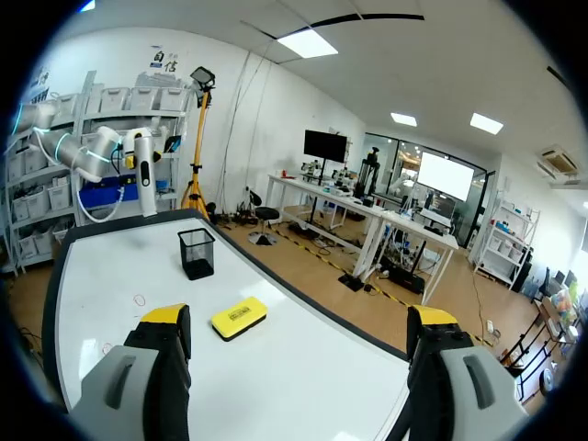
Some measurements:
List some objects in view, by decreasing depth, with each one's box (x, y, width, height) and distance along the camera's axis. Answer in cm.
- black monitor: [304, 130, 43, 33]; 241.3 cm
- black stool: [248, 191, 31, 54]; 212.9 cm
- yellow tripod: [181, 91, 28, 129]; 168.7 cm
- white desk: [418, 209, 33, 19]; 152.4 cm
- white projection screen: [417, 152, 57, 49]; 145.8 cm
- white desk: [362, 211, 96, 93]; 127.3 cm
- black mesh pen holder: [177, 229, 38, 51]; 38.3 cm
- yellow whiteboard eraser: [211, 297, 56, 44]; 29.6 cm

